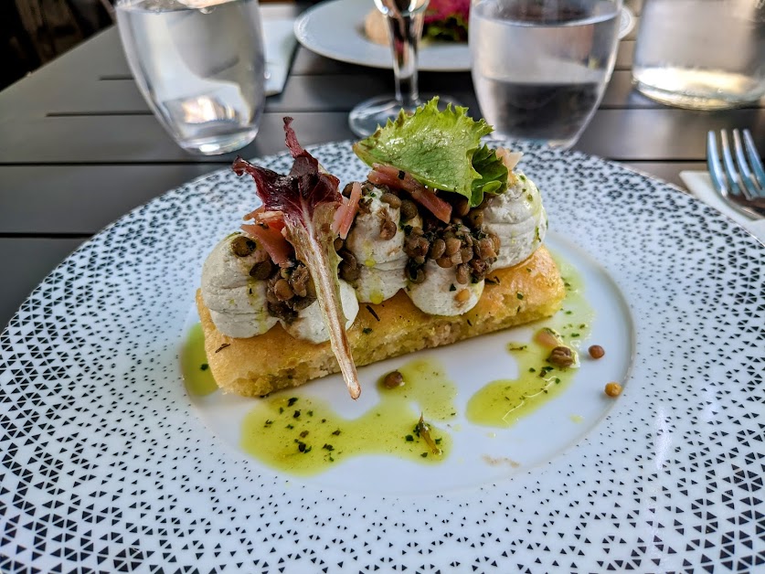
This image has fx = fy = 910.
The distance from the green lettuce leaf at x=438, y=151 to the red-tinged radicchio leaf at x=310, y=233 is 5.5 cm.
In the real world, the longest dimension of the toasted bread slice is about 12.8 cm.
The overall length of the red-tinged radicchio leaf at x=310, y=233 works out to 9.3 cm.
